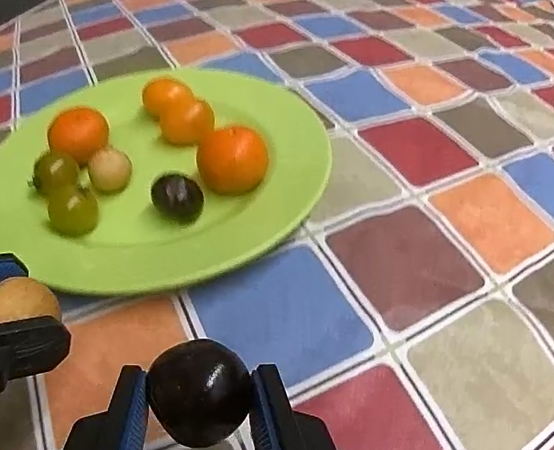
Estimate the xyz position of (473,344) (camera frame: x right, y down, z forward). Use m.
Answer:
(0.093, 0.053, 0.194)

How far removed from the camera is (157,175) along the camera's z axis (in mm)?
270

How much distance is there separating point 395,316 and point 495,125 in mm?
217

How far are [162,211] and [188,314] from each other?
0.059 m

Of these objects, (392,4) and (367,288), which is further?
(392,4)

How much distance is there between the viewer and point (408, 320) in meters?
0.204

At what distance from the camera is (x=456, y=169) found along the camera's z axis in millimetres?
289

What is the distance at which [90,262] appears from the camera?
0.203 m

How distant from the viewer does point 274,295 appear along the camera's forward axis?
212 mm

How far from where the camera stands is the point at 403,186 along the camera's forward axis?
0.273 metres

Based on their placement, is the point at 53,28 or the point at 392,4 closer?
the point at 53,28

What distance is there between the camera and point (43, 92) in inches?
14.68

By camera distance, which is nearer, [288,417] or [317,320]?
[288,417]

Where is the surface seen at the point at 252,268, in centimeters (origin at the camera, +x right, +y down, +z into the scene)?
(-1.2, 2.1, 22.3)

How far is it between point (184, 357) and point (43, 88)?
1.203 ft

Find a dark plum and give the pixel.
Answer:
[199,395]

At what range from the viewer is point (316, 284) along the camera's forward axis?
0.218m

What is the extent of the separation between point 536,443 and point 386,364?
8.0 cm
